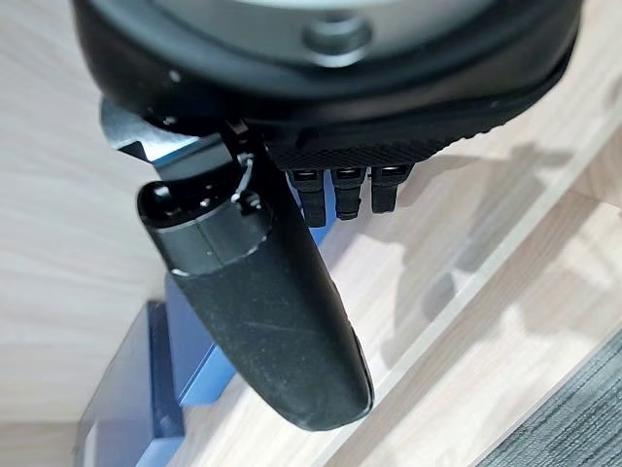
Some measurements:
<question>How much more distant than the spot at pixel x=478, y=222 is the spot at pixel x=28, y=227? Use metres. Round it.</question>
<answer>0.15</answer>
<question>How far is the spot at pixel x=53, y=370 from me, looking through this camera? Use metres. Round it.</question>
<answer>0.40</answer>
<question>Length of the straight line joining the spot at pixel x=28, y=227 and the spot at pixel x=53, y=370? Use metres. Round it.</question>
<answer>0.23</answer>
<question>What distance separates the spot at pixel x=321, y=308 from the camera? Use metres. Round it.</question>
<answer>0.07</answer>
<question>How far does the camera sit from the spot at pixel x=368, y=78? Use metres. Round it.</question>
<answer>0.04</answer>
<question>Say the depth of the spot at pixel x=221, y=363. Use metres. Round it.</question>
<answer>0.26</answer>
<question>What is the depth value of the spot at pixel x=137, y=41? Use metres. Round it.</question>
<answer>0.04</answer>
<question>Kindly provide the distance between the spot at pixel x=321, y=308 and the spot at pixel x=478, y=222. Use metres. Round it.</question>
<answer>0.11</answer>
